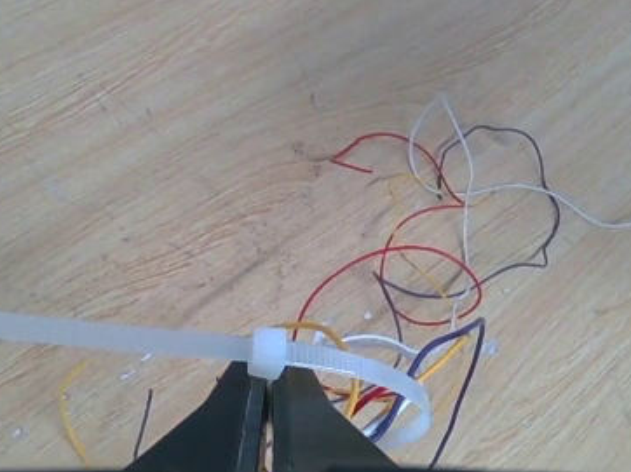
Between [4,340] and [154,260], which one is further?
[154,260]

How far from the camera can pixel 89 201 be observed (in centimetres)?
40.7

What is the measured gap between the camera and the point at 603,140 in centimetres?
57.0

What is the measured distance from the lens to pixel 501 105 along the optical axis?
1.806ft

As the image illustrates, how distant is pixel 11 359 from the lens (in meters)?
0.35

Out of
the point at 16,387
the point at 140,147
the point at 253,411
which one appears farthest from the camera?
the point at 140,147

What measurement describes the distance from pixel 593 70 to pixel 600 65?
1.1 cm

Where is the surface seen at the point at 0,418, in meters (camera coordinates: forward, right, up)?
(0.338, -0.164, -0.095)

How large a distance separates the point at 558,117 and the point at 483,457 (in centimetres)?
28.7

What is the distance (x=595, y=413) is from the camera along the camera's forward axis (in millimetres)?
456

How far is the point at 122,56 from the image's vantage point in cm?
45.9

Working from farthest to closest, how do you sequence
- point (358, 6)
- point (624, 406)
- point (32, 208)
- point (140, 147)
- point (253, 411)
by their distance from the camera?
1. point (358, 6)
2. point (624, 406)
3. point (140, 147)
4. point (32, 208)
5. point (253, 411)

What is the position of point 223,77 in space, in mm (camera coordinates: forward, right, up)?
(479, -64, 109)

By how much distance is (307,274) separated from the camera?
0.43 meters

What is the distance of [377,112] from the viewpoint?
1.666ft

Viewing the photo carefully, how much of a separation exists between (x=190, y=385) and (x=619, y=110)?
42.9 cm

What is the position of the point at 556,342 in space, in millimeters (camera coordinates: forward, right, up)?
(471, 164, -73)

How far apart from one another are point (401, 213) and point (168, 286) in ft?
0.56

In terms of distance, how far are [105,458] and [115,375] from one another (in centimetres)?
4.6

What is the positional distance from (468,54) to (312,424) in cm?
51.0

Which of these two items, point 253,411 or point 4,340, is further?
point 4,340

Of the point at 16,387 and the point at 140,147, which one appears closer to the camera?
the point at 16,387

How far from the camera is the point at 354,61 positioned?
523 millimetres
